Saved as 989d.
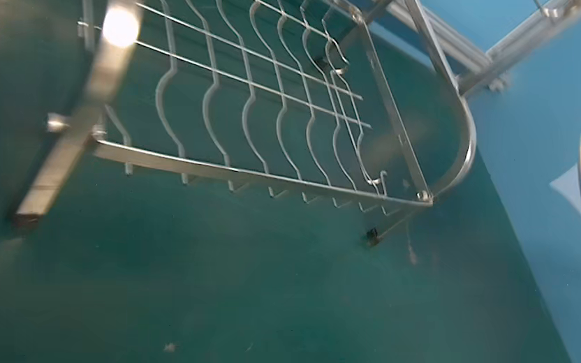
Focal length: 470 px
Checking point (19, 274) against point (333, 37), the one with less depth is point (19, 274).
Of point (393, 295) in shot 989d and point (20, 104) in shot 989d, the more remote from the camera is point (393, 295) in shot 989d.
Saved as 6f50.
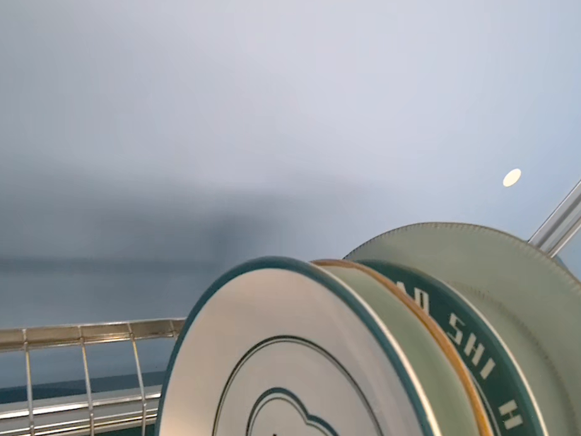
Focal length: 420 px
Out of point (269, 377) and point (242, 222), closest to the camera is point (269, 377).
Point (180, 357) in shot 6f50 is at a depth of 9 inches.
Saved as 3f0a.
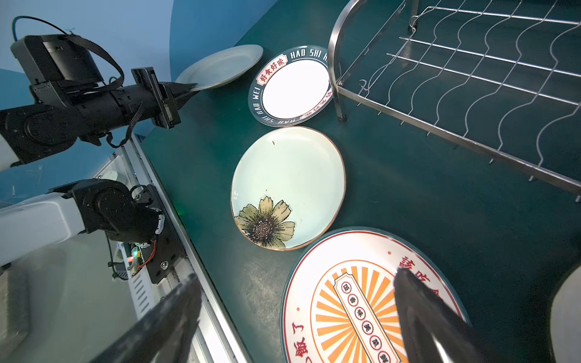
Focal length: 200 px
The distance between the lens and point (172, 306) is 3 inches.
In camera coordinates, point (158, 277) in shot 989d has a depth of 13 inches.
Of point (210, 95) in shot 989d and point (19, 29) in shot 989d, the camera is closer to point (19, 29) in shot 989d.
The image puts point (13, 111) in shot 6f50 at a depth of 12 inches.
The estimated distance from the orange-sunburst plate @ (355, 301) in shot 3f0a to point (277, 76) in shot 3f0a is 17 inches.
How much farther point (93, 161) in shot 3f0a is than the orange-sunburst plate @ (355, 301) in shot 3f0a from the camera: 13 inches.
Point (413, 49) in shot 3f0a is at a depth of 15 inches.
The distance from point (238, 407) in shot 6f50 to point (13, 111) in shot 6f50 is 9 inches.
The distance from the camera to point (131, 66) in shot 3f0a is 20 inches.
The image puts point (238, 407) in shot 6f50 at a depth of 7 inches.
